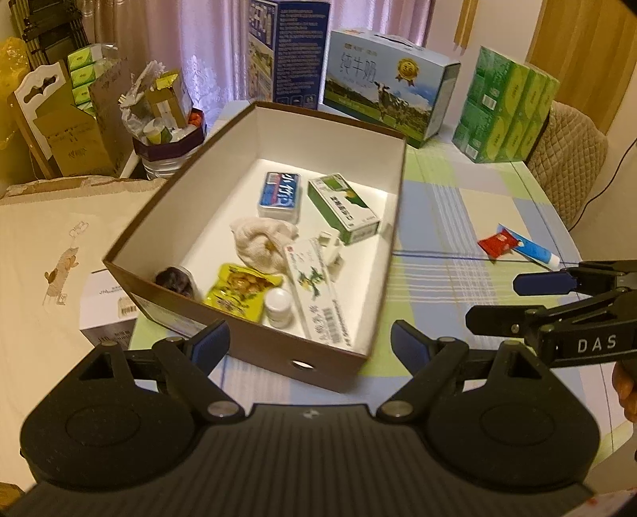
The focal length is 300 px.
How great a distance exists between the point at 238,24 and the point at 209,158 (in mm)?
1249

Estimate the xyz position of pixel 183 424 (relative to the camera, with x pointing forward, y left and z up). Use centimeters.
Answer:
(5.1, 2.7, -3.7)

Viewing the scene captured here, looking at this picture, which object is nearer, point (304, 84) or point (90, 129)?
point (304, 84)

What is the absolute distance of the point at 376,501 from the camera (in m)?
0.04

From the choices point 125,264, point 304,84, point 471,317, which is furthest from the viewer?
point 304,84

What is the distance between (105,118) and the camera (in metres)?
0.79

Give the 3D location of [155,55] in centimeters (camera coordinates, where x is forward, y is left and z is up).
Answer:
(115.7, 82.8, 104.4)

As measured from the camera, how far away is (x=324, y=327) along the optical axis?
0.29m

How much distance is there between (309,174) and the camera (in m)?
0.50

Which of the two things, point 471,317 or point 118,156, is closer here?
point 471,317

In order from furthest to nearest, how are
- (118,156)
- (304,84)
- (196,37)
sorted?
(196,37) > (118,156) > (304,84)

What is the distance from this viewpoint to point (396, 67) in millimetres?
500

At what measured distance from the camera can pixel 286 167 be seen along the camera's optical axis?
505 mm

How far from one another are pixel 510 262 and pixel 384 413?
48.3cm

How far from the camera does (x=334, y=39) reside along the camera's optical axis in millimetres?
538

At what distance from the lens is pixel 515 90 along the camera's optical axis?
44.6 centimetres

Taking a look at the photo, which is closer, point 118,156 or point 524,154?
point 524,154

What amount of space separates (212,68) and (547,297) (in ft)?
5.43

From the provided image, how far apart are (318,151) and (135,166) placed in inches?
36.57

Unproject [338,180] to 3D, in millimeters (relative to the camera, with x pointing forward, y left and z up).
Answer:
(446, -41, 109)

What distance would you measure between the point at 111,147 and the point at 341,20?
46.93 inches

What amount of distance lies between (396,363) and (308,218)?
0.779ft

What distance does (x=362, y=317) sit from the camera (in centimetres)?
32.9
